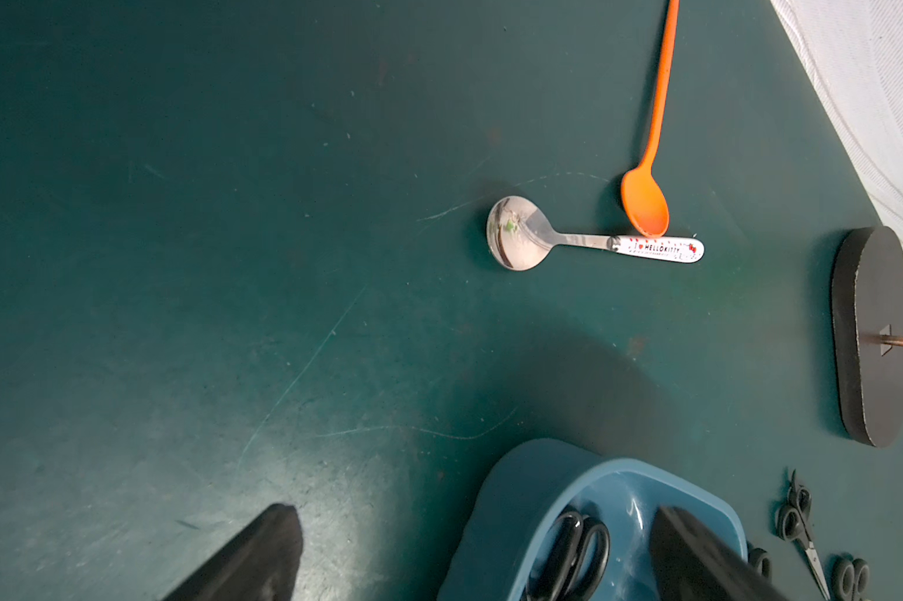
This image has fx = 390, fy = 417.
From where the fingers are now, what move reaches the black-handled scissors seen at (554, 600)? Give all three directions.
From the current fingertip position, the black-handled scissors seen at (554, 600) are reached by moving 0.044 m right, 0.153 m down and 0.068 m forward.
From where the fingers are now, what move reaches the orange plastic spoon seen at (644, 199)? Give all three directions.
From the current fingertip position, the orange plastic spoon seen at (644, 199) is reached by moving 0.106 m right, 0.034 m up and 0.190 m forward.
